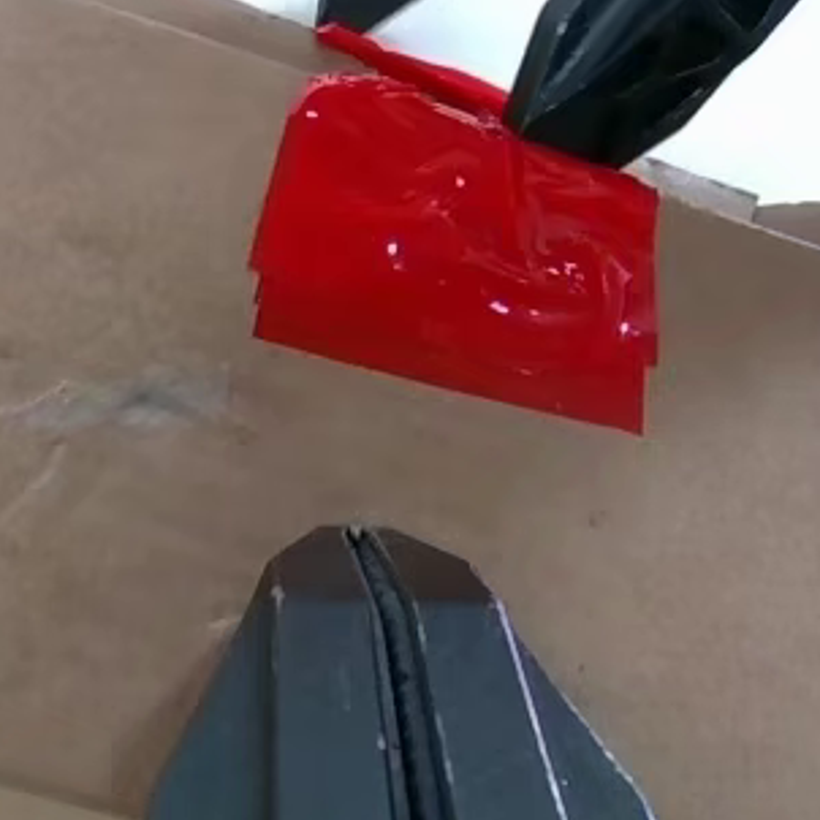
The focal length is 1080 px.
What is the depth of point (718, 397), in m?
0.124
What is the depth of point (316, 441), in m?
0.111
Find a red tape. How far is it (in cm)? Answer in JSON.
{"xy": [443, 251], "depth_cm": 12.1}
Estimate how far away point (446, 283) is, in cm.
12.0
